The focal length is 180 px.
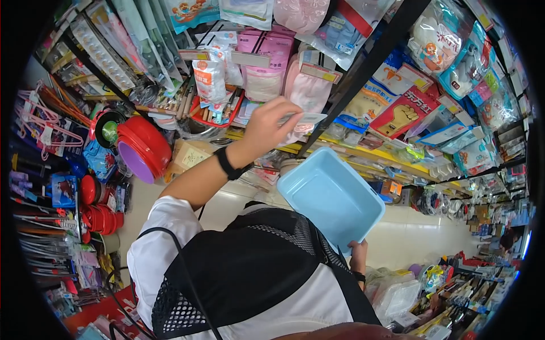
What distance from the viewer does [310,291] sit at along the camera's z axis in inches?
6.72

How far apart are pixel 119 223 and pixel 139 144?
89.1 centimetres

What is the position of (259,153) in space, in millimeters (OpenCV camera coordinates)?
(-29, -16, 323)

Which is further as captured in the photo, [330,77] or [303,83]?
[303,83]

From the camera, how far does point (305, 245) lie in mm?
286

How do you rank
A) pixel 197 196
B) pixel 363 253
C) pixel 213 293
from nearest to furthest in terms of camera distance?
pixel 213 293, pixel 197 196, pixel 363 253

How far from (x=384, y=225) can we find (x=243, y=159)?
180.7 centimetres

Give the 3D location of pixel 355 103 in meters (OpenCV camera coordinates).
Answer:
(0.269, -0.196, 0.515)

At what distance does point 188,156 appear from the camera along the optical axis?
1209 mm

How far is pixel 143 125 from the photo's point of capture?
100.2 centimetres

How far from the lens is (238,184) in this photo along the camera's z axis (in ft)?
4.636

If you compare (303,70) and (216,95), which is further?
(216,95)

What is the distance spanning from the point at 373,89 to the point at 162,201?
611mm

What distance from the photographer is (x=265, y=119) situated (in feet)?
0.949

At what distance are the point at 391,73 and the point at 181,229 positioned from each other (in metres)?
0.577

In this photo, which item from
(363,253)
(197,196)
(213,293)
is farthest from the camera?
(363,253)

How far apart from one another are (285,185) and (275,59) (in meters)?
0.443

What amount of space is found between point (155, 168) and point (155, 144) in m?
0.178

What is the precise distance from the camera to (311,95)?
0.588m

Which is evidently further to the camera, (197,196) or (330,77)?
(330,77)

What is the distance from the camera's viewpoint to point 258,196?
4.625ft

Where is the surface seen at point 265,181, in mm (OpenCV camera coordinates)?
(-75, 140, 1308)

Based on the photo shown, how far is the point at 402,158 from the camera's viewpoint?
2.731ft
